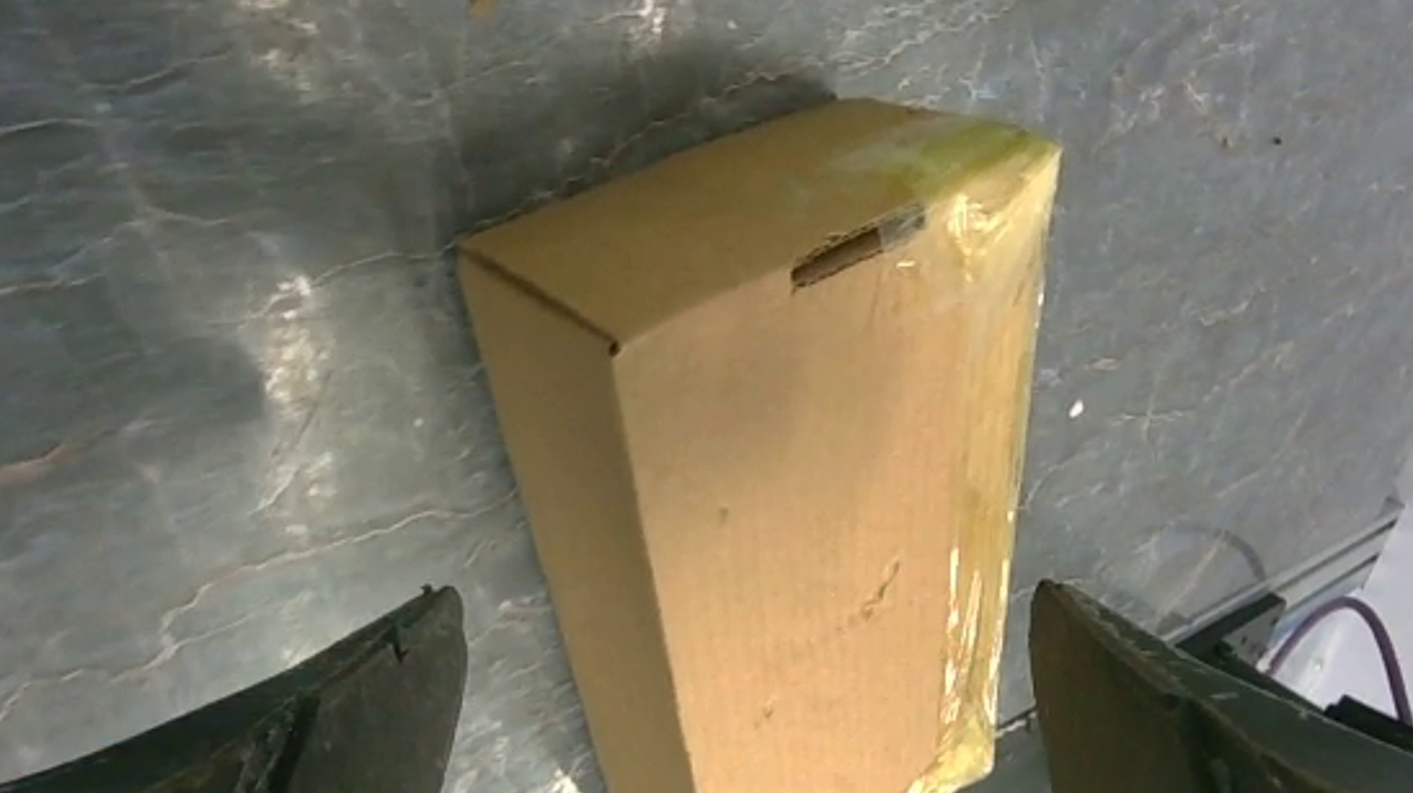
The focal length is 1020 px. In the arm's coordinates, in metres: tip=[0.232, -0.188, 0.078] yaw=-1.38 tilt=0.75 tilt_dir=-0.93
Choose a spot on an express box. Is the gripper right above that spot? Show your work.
Express box: pixel (796, 510)
Spot straight below the gripper: (668, 558)
Error right in the image ~ 0.027 m
Error up in the image ~ -0.002 m
Image right, in the arm's axes = (cos(yaw), sin(yaw)) = (cos(-1.38), sin(-1.38)) = (0.190, -0.982)
Image up, in the arm's axes = (-sin(yaw), cos(yaw)) = (0.982, 0.190)
Move = error right * image right + error up * image up = 0.027 * (0.190, -0.982) + (-0.002) * (0.982, 0.190) = (0.003, -0.027) m
Target = tip + move = (0.232, -0.188) + (0.003, -0.027) = (0.235, -0.215) m
Length of the move = sqrt(0.003**2 + (-0.027)**2) = 0.027 m
Lined up (within 0.02 m)? 0.027 >= 0.02, so no
